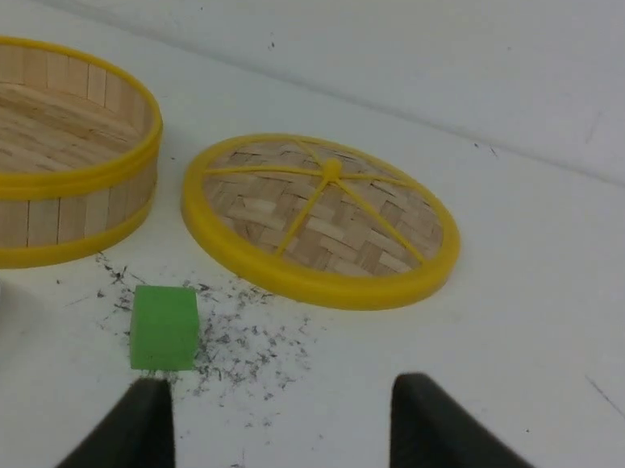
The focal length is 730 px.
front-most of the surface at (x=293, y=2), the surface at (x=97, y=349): the surface at (x=97, y=349)
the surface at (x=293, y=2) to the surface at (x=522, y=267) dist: 375 mm
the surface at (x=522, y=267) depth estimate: 599 mm
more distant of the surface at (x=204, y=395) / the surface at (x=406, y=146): the surface at (x=406, y=146)
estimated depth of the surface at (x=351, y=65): 795 mm
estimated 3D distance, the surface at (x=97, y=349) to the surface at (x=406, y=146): 429 mm
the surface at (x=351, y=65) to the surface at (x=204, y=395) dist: 490 mm
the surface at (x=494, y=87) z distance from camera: 770 mm
